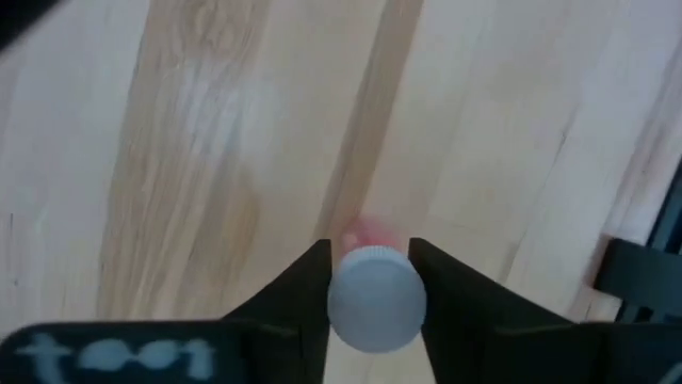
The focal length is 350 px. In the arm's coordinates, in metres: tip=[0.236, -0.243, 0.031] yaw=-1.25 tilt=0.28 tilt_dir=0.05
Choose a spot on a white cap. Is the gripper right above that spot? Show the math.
White cap: pixel (377, 293)
Going straight down, the gripper lands at: (375, 256)
Gap right in the picture ≈ -0.004 m
Gap up in the picture ≈ -0.003 m
Picture right, in the arm's axes = (cos(yaw), sin(yaw)) = (cos(-1.25), sin(-1.25)) = (0.315, -0.949)
Picture up, in the arm's axes = (-sin(yaw), cos(yaw)) = (0.949, 0.315)
Move = gap right × picture right + gap up × picture up = -0.004 × (0.315, -0.949) + (-0.003) × (0.949, 0.315) = (-0.004, 0.003) m
Target = tip + move = (0.236, -0.243) + (-0.004, 0.003) = (0.232, -0.240) m
Distance to move = √((-0.004)² + 0.003²) = 0.005 m
Lined up (within 0.02 m)? 0.005 < 0.02, so yes
